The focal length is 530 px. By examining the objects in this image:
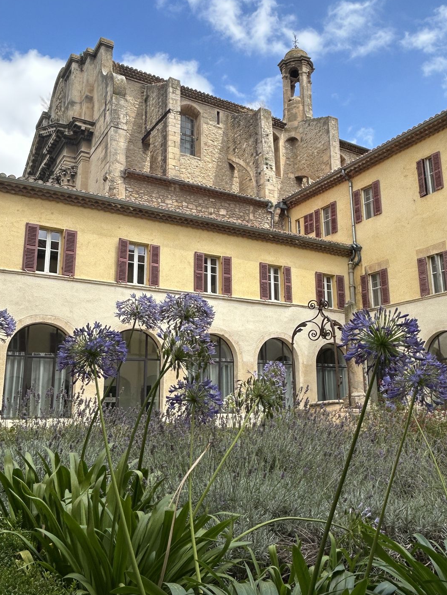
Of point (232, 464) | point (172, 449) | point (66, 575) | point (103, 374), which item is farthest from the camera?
point (172, 449)

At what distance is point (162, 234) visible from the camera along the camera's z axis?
17.6 m

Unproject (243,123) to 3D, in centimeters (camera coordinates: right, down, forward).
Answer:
(107, -937, 2803)

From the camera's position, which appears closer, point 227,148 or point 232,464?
point 232,464

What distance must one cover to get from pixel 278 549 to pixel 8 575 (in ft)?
7.57

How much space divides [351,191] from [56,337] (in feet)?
42.9

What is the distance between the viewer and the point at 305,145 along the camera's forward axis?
100 ft

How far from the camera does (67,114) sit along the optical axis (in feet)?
88.0

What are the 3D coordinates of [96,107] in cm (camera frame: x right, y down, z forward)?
(-607, -917, 2537)

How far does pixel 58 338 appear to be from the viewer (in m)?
16.1

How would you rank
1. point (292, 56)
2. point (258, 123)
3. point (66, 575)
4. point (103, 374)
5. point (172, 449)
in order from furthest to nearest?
point (292, 56)
point (258, 123)
point (172, 449)
point (103, 374)
point (66, 575)

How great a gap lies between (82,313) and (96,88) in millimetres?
14784

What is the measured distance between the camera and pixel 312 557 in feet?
15.0

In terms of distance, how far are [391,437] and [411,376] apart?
5311 mm

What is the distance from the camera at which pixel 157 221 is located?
57.5ft

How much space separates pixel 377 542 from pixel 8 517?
9.35 ft

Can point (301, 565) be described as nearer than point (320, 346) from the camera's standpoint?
Yes

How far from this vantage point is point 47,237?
15.9 metres

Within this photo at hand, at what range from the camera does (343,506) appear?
5.07 metres

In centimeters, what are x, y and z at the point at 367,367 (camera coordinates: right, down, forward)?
(89, 43, 324)

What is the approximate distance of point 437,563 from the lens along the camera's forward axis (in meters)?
2.86

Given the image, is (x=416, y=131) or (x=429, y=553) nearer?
(x=429, y=553)

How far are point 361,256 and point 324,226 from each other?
9.15 ft
